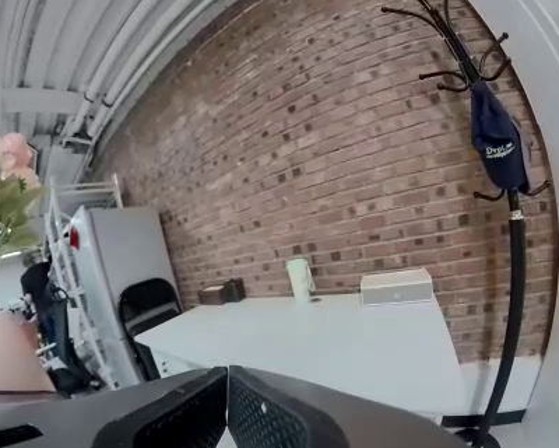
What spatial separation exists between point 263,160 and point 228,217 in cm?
37.6

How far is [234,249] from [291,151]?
0.61 metres

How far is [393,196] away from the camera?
85.9cm

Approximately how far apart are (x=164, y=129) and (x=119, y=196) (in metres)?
0.80

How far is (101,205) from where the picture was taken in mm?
1742

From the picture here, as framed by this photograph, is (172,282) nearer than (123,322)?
No

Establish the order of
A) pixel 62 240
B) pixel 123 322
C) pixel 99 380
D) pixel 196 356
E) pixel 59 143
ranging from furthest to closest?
pixel 59 143
pixel 99 380
pixel 62 240
pixel 123 322
pixel 196 356

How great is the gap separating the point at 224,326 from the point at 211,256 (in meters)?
0.57

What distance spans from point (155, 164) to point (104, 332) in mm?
1342

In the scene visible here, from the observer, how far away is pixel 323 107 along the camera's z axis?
0.94m

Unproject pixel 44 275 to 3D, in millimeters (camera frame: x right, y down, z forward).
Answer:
(-3081, 531, 1655)

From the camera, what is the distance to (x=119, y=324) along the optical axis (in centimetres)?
90.5

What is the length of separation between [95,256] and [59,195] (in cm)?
89.9

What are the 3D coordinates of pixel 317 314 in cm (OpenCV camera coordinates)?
(15.9, 34.0, 78.1)

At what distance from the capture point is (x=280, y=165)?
105.3cm

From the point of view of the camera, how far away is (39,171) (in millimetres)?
1602

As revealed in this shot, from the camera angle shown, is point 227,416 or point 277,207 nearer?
point 227,416

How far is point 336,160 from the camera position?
0.94 meters

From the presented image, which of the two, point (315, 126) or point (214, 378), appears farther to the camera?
point (315, 126)

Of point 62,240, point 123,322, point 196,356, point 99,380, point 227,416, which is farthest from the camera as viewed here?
point 99,380

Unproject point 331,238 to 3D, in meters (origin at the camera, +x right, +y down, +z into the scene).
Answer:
(0.236, 0.062, 0.974)

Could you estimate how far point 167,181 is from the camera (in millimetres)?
1421

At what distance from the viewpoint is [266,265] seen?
1.12 m
